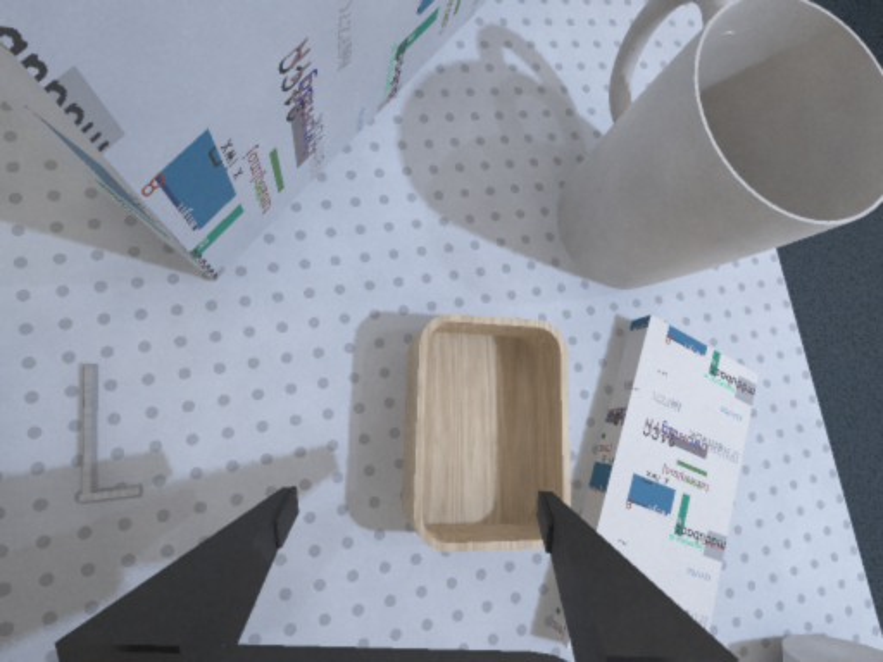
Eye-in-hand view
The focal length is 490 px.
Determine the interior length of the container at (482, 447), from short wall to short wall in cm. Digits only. 8.1
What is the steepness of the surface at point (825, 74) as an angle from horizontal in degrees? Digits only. 89
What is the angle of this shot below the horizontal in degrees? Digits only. 74
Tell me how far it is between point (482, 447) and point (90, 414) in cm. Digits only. 15.0
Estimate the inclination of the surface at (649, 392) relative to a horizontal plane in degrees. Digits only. 11
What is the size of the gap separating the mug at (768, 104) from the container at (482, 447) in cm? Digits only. 4.3
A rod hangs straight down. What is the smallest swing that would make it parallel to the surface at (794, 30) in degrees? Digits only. 0
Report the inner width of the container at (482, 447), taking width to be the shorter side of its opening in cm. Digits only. 5.5
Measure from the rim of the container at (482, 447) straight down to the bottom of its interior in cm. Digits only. 2.7
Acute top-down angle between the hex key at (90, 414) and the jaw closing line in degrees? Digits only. 84
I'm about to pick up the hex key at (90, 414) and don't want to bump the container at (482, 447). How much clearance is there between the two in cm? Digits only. 9.7
